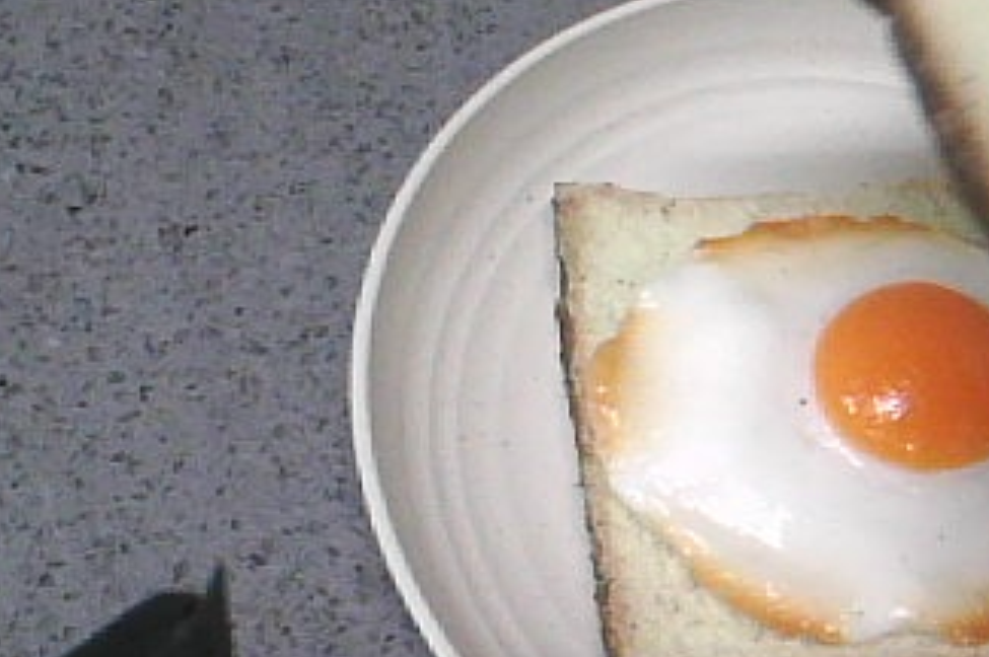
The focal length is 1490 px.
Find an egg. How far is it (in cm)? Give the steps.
Pixel: (820, 415)
Endpoints: (750, 230), (902, 632)
Apparent size = sqrt((902 - 750)**2 + (632 - 230)**2) = 430 px
Physical size ~ 8.4 cm
Depth = focal length * physical size / apparent size = 1490 * 8.4 / 430 = 29.1 cm
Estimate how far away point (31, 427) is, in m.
0.280
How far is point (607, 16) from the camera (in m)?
0.317
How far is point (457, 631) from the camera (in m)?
0.256
